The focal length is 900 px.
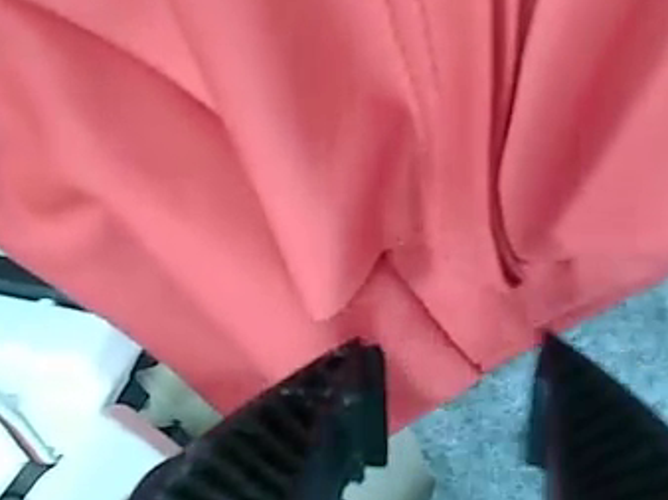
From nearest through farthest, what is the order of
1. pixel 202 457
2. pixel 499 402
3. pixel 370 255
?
pixel 202 457 < pixel 370 255 < pixel 499 402

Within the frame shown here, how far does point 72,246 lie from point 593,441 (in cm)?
8.8

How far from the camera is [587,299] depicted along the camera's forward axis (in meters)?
0.126

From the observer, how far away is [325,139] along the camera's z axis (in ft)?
0.395

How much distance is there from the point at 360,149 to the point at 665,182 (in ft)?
0.132

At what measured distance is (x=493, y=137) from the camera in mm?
115

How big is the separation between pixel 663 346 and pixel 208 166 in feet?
0.256

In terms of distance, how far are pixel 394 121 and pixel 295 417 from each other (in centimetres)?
4.1

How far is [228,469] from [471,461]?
0.261 ft

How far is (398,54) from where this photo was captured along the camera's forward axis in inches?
4.53

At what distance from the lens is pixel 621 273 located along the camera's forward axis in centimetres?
12.2

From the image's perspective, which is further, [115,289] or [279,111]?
[115,289]

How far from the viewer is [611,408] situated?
111 millimetres

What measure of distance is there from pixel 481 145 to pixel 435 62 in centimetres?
1.2

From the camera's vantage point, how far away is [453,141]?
0.117 metres

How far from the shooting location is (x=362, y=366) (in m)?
0.129

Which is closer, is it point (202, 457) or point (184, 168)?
point (202, 457)

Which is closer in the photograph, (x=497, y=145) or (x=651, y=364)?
(x=497, y=145)

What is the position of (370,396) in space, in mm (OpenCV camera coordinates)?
(5, 21, 127)

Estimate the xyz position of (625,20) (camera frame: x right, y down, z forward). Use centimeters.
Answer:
(3.4, -2.7, 10.3)

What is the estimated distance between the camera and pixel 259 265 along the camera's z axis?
0.139m

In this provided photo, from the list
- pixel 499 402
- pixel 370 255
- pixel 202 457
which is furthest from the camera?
pixel 499 402

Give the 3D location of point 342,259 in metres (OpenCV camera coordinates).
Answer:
(0.001, 0.001, 0.128)
